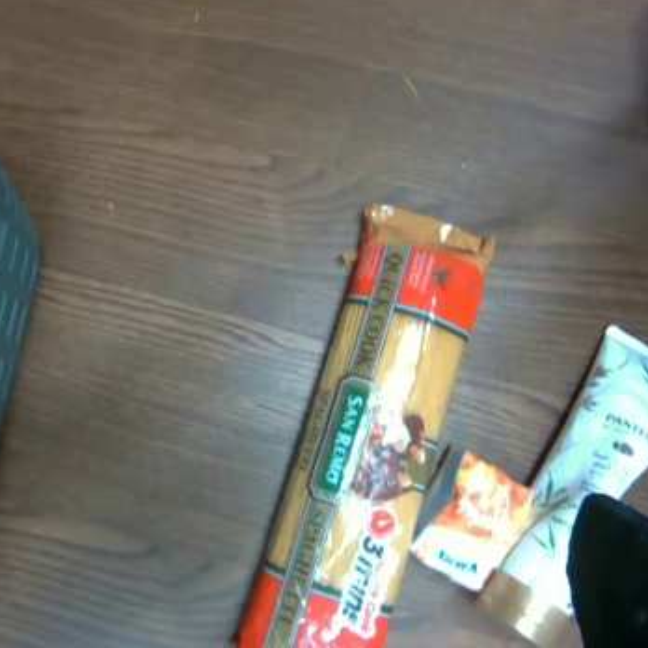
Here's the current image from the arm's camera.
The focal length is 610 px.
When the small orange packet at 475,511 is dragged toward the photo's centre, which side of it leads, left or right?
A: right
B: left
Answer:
B: left
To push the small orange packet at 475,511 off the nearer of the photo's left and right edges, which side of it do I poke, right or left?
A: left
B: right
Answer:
A: left
